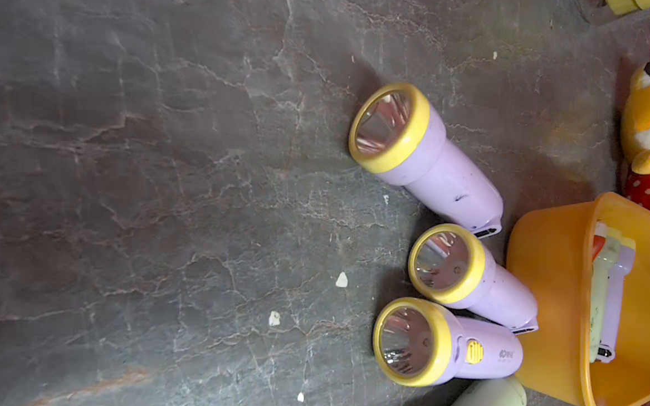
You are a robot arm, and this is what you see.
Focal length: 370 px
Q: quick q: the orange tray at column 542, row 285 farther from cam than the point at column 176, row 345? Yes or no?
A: yes
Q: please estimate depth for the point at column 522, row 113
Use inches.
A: 14.6 inches
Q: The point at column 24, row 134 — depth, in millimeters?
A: 125 millimeters
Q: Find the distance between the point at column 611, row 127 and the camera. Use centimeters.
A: 52.9 centimeters
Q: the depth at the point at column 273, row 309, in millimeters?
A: 182 millimeters
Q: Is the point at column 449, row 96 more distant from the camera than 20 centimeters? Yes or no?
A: yes
